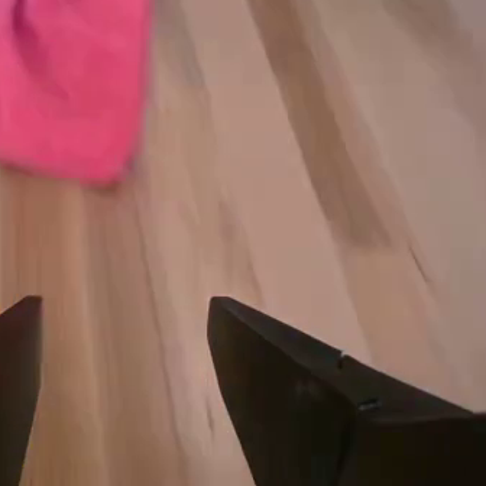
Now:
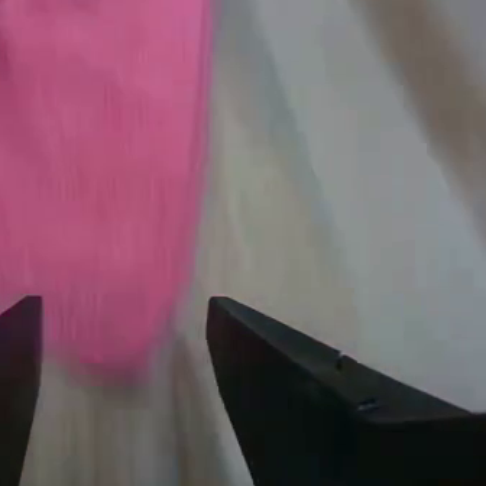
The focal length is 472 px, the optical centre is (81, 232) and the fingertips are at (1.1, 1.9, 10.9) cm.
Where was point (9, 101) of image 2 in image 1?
[40, 62]
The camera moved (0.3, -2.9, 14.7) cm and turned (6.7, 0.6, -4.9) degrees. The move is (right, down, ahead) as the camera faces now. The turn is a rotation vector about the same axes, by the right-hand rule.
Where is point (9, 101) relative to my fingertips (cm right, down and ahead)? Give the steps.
Same point in image 1: (40, 62)
Lens distortion: small
With the camera's turn undone = (40, 62) rotated by (-6.7, -0.6, 4.9) degrees = (48, 119)
Shift in x = 48 − 9 = 39 px
Pixels from centre = 48 − 81 = -33 px
Depth = (focal length × move right − pixels from centre × move ahead) ÷ shift = (472 × 0.3 − (-33) × 14.7) ÷ 39 = (141.6 − (-485.1)) ÷ 39 = 626.7 ÷ 39 = 16.1 cm
Right of the camera = (x − centre x) × depth ÷ focal length = (9 − 81) × 16.1 ÷ 472 = -2.5 cm
Down from the camera = (y − centre y) × depth ÷ focal length = (101 − 232) × 16.1 ÷ 472 = -4.5 cm
Offset = (right, down, depth) − fingertips = (-2.5, -4.5, 16.1) − (1.1, 1.9, 10.9) = (-3.6, -6.4, 5.2) cm
Is that point where the fingertips would close? no
